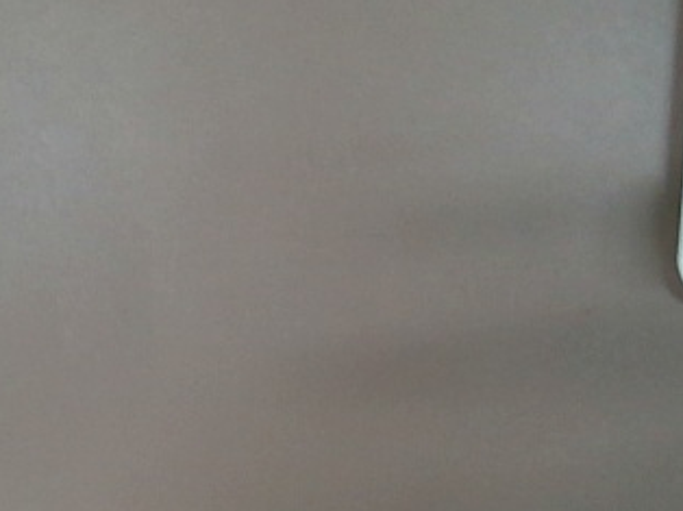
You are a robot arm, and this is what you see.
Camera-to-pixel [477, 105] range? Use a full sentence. The range from the camera to pixel [477, 105] is 55.8cm.
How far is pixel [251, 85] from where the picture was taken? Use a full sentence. As far as I can tell, pixel [251, 85] is 54.0cm from the camera.
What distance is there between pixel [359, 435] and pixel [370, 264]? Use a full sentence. Measured point to point, pixel [359, 435] and pixel [370, 264] are 11.6cm apart.
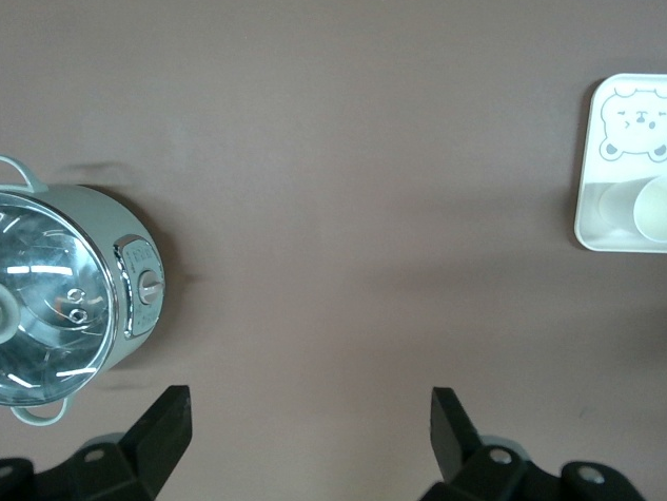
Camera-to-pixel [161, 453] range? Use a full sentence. The range from the camera to pixel [161, 453] is 12.7cm.
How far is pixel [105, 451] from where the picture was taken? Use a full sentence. As far as I can tell, pixel [105, 451] is 10.8cm from the camera.
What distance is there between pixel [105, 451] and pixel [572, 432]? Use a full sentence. Measured point to point, pixel [105, 451] and pixel [572, 432] are 67.2cm apart.
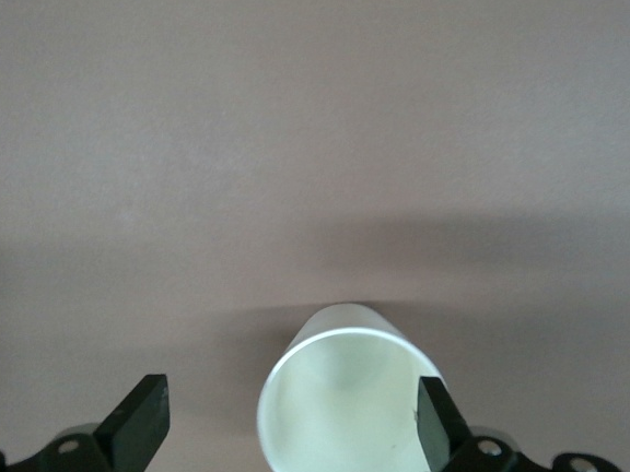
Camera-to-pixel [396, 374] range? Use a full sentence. The range from the camera to pixel [396, 374] is 23.5cm.
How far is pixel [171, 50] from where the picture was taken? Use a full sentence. As far as I can tell, pixel [171, 50] is 23.6cm from the camera.
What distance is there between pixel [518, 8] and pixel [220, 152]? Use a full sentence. Measured point to point, pixel [518, 8] and pixel [220, 152] are 18.4cm apart.
